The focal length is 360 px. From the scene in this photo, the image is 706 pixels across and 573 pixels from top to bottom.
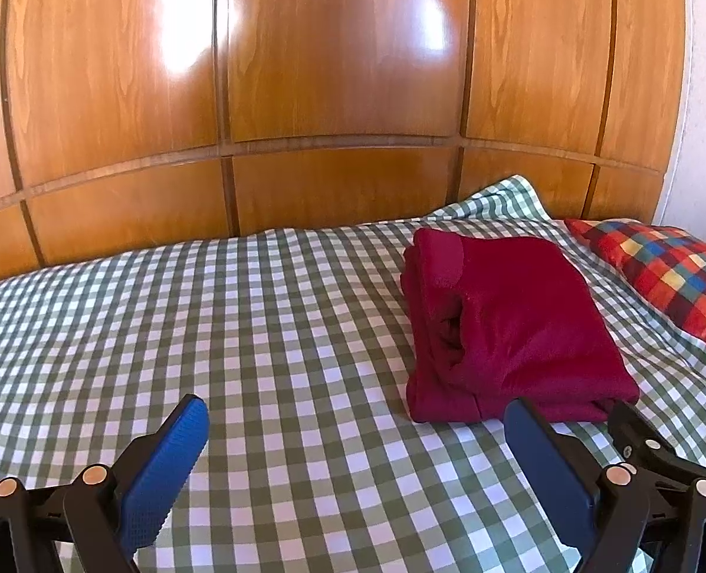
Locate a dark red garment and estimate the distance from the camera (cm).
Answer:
(510, 323), 23.8 cm

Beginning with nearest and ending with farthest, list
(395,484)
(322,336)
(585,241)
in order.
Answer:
(395,484) → (322,336) → (585,241)

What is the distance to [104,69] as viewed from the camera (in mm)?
372

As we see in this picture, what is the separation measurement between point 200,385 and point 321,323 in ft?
0.43

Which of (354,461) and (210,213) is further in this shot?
(210,213)

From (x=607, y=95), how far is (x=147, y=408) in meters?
0.84

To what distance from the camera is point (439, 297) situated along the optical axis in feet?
0.88

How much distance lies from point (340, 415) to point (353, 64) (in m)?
0.46

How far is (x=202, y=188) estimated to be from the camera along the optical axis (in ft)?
1.70

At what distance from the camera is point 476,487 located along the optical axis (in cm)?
20.3

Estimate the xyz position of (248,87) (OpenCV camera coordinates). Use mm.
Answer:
(-149, -284, 446)

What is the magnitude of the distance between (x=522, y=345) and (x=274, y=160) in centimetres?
43.8

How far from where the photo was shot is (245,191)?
534mm

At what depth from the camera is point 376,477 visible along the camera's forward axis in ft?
0.71

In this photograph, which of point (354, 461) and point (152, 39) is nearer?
point (354, 461)

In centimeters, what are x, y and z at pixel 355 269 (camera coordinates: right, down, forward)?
(0.4, -2.1, 44.2)

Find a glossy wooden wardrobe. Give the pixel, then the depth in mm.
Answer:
(298, 52), 430 mm

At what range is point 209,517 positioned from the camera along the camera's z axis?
0.606ft

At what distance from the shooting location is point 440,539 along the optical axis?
0.572 feet

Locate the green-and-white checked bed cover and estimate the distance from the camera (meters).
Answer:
(239,330), 0.344 meters
